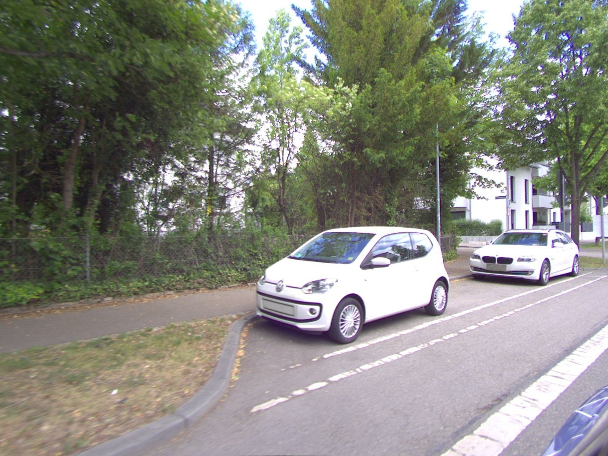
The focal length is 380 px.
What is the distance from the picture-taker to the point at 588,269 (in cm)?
1369

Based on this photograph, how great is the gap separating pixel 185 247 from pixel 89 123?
3.06 meters

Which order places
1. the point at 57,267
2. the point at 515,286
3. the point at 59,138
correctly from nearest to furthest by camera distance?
the point at 57,267 < the point at 59,138 < the point at 515,286

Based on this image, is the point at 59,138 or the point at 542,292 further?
the point at 542,292

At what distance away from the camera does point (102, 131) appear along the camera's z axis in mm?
7285

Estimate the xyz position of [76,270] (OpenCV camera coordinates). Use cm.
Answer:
(-384, 69, 617)

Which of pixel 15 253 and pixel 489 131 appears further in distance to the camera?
pixel 489 131

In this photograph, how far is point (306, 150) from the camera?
1094 cm

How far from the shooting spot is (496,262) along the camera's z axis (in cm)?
1048

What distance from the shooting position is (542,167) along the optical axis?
3669 cm

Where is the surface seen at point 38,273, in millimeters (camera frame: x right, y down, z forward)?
(-4595, 751, 6314)

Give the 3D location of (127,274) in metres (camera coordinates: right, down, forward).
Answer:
(-3.34, 0.85, 6.97)

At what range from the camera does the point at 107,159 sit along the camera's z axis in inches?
266

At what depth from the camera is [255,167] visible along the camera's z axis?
1083 cm

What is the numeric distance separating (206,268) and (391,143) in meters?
5.92

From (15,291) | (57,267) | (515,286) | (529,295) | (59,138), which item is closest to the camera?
(15,291)

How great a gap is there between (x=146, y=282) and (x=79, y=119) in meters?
2.99

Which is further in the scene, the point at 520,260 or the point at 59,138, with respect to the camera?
the point at 520,260

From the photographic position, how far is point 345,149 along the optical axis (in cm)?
1019

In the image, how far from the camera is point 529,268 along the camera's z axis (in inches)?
397

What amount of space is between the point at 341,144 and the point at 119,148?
5.41 metres

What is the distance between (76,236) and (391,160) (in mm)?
7546

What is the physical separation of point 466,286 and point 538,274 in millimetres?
2084
